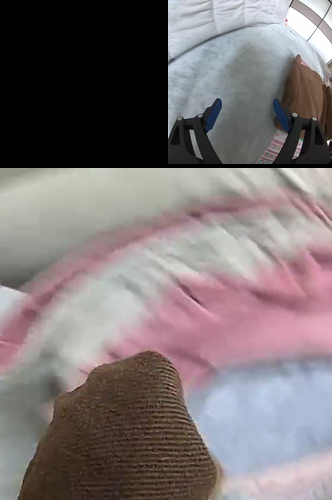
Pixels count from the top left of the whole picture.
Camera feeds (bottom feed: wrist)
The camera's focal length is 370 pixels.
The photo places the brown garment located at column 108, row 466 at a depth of 6.5cm.
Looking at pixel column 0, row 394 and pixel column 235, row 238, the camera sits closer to pixel column 235, row 238.
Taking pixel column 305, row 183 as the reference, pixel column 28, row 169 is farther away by 143.3cm.
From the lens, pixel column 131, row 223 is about 41.6cm away.
